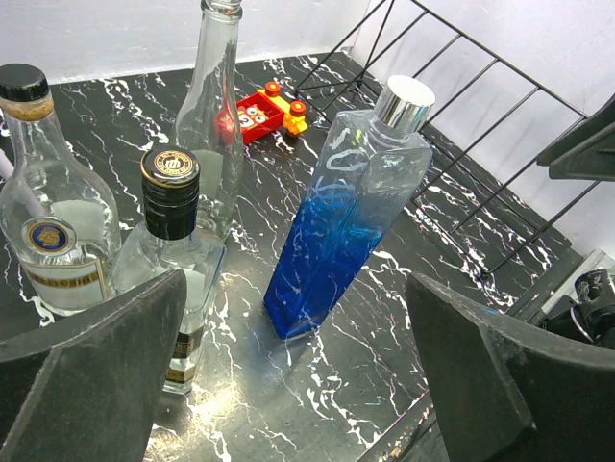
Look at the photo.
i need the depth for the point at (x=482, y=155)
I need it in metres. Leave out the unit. 0.822
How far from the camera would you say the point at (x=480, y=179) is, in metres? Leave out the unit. 0.775
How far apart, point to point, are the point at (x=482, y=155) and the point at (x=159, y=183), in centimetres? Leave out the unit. 80.7
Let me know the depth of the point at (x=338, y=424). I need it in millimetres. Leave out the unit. 400
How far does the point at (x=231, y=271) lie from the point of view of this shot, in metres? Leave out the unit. 0.481
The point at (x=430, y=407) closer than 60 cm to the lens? Yes.
